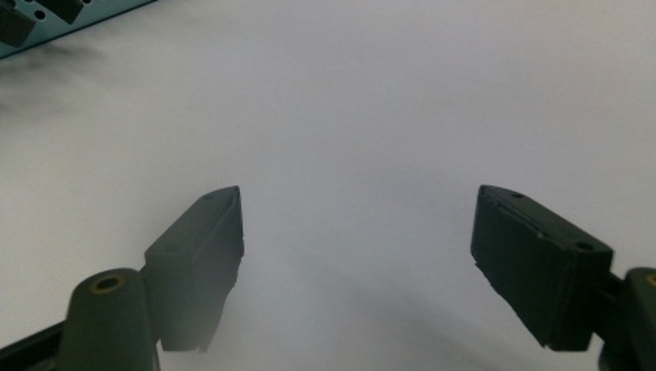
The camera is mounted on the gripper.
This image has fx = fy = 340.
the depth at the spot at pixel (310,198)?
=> Approx. 17.5 cm
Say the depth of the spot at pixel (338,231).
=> Approx. 16.1 cm
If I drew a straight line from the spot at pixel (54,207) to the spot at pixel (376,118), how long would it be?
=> Approx. 19.4 cm
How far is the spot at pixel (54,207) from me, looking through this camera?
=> Approx. 18.7 cm
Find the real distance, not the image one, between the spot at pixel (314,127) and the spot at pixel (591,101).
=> Approx. 17.3 cm
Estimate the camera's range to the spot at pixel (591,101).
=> Approx. 20.7 cm
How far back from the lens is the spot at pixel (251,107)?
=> Approx. 23.2 cm
